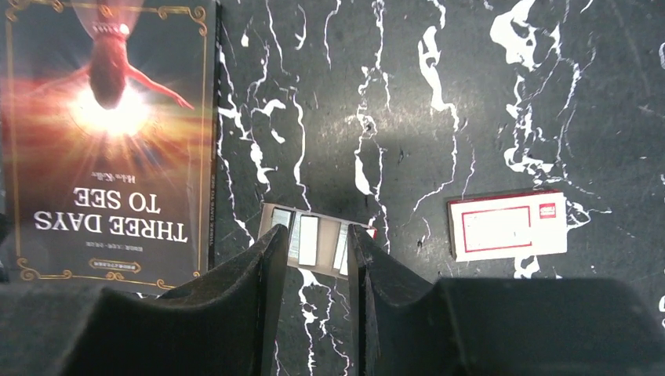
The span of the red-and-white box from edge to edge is 4 cm.
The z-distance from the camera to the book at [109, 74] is 23 cm.
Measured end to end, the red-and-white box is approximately 7 cm.
